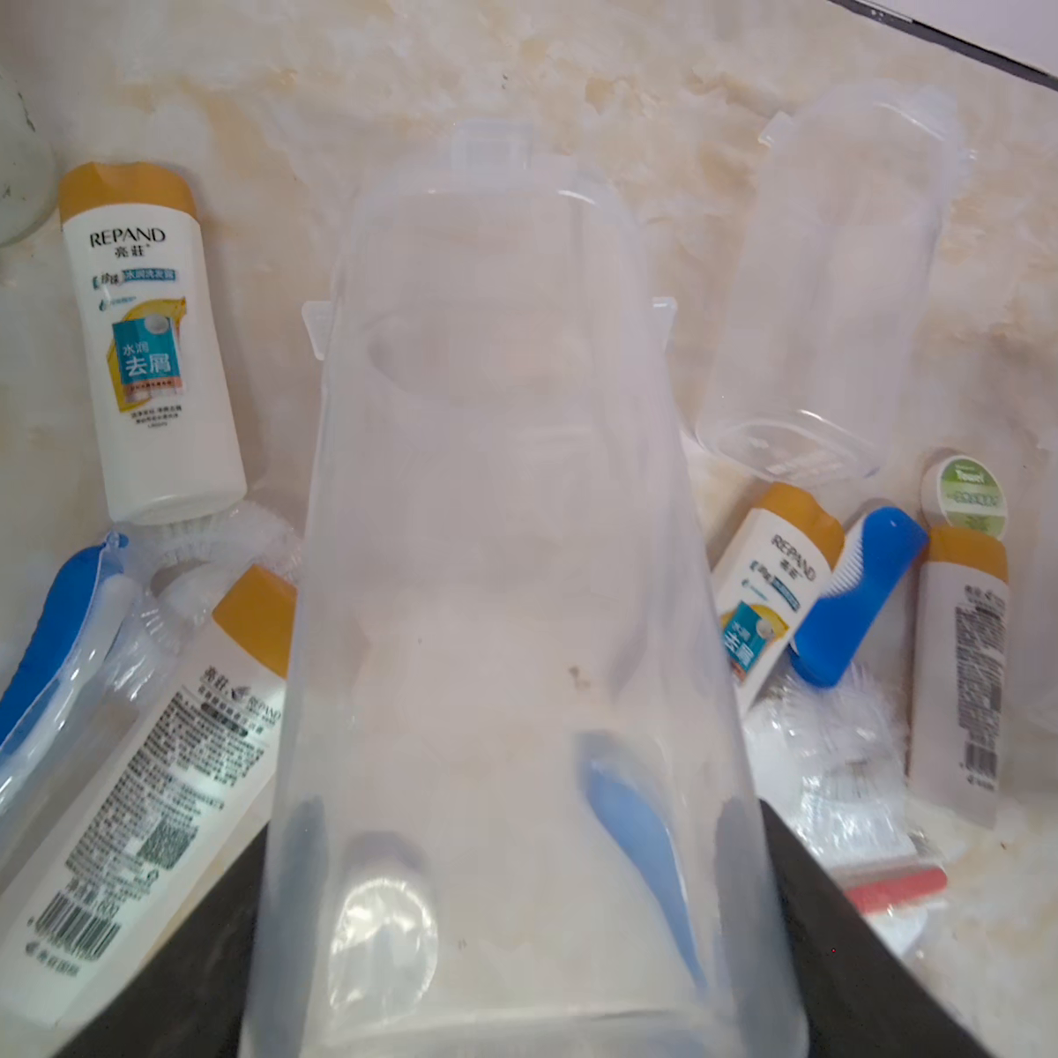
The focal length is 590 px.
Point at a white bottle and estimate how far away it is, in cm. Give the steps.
Position in the image: (174, 475)
Endpoints: (122, 165), (181, 520)
Apparent size = sqrt((181 - 122)**2 + (520 - 165)**2) = 360 px
Real size ~ 11.8 cm
Depth = focal length * real size / apparent size = 590 * 11.8 / 360 = 19.3 cm
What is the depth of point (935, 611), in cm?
26.9
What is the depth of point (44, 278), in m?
0.212
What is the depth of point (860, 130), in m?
0.246
